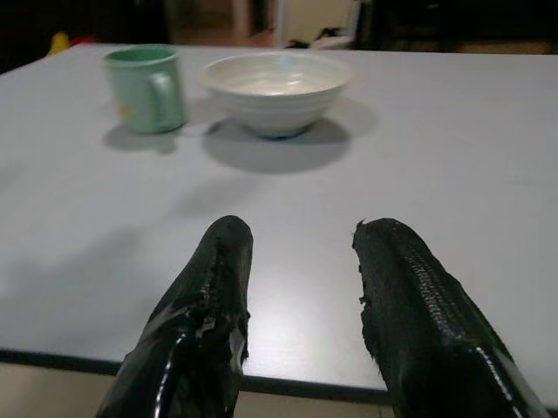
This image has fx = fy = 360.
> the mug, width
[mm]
71
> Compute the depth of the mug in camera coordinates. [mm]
367
